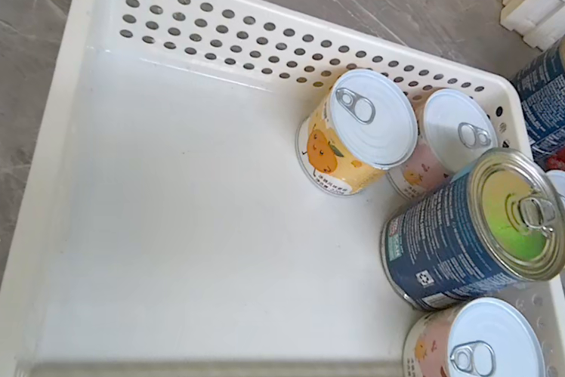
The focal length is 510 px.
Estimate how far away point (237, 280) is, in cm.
34.1
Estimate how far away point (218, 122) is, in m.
0.383
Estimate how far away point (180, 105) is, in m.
0.373
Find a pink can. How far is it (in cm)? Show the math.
Pixel: (473, 348)
Edge pixels: (404, 365), (543, 361)
Span in pixels = sqrt((543 - 404)^2 + (365 - 361)^2) = 139 px
Real span: about 9.4 cm
Depth = focal length * real span / span in pixels = 510 * 9.4 / 139 = 34.5 cm
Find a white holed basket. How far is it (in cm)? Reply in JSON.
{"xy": [196, 298], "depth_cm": 32.4}
